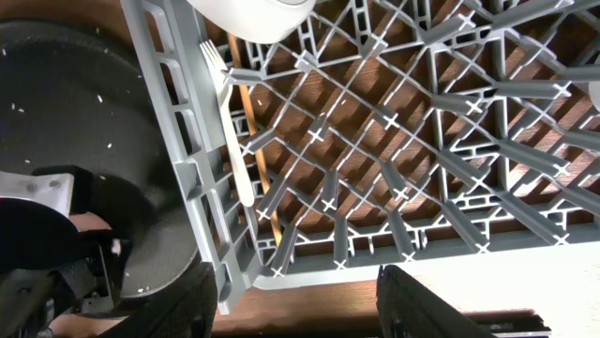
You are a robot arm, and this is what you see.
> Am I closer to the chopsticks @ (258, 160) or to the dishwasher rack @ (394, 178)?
dishwasher rack
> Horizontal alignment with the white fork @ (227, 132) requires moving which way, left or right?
left
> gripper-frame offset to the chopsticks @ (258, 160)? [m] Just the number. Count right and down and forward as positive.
-0.040, 0.047, 0.207
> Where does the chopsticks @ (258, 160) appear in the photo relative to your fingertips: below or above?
above
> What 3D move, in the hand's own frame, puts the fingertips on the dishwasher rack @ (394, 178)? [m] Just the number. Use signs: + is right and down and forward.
0.081, 0.043, 0.158
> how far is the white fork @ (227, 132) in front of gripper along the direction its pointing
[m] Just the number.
0.211
